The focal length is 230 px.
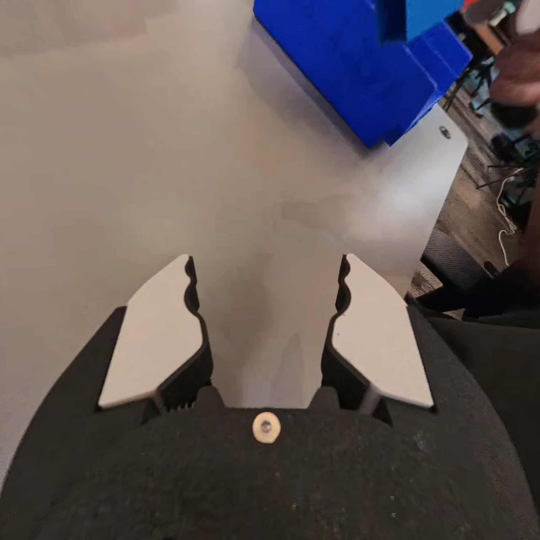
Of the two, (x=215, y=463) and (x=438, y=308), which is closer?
(x=215, y=463)

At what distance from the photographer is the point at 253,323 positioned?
0.642 ft

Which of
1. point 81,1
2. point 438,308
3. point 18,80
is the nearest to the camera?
point 18,80

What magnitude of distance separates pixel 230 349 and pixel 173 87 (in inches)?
10.64

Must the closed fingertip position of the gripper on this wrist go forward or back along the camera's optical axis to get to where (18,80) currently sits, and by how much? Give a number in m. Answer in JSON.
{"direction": "forward", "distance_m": 0.037}

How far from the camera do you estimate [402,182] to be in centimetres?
35.8

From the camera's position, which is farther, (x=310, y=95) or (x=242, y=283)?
(x=310, y=95)

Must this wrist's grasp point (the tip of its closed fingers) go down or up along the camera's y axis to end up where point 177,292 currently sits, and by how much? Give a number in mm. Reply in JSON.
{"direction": "down", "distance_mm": 19}

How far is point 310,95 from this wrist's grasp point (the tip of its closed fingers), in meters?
0.316

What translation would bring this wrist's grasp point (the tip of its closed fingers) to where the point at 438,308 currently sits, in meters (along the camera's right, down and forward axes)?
(0.350, 0.089, 0.326)

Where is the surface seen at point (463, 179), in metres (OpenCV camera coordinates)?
(1.823, -0.853, 2.129)

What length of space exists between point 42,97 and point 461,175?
9.498 feet

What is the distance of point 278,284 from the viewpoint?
0.217 m

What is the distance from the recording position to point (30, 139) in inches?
6.72

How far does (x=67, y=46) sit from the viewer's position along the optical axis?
0.673 ft

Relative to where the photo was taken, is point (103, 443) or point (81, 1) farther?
point (81, 1)

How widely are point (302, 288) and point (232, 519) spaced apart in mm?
194

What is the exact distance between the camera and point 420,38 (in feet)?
1.222

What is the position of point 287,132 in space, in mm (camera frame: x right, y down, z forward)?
(22, -174, 287)

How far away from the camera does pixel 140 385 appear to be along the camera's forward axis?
0.199 feet

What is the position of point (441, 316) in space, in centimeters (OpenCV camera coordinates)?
(27.0, 7.4, 35.7)

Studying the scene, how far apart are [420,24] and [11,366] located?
0.323m

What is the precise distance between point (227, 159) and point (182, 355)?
0.223 metres

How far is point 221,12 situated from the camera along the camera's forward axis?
308 millimetres

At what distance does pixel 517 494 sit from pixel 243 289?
0.575 ft

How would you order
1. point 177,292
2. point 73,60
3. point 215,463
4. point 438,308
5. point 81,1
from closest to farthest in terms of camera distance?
point 215,463
point 177,292
point 73,60
point 81,1
point 438,308

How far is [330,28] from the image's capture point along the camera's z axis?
0.283 m
